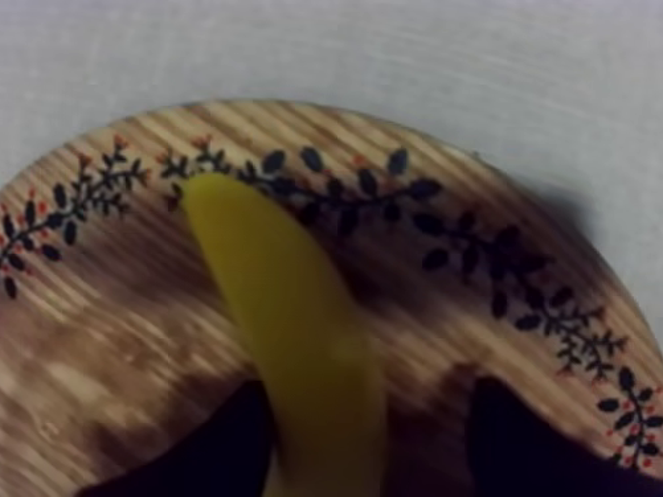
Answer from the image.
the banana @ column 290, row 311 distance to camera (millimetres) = 136
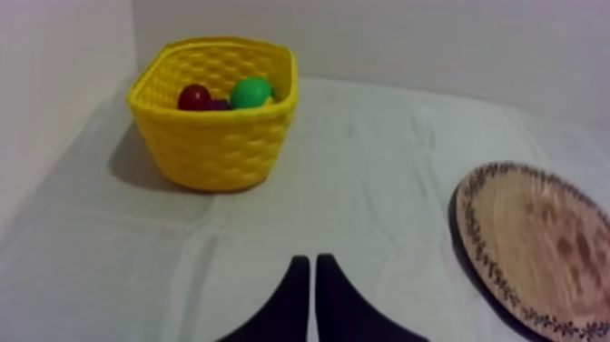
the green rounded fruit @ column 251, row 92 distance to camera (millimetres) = 429
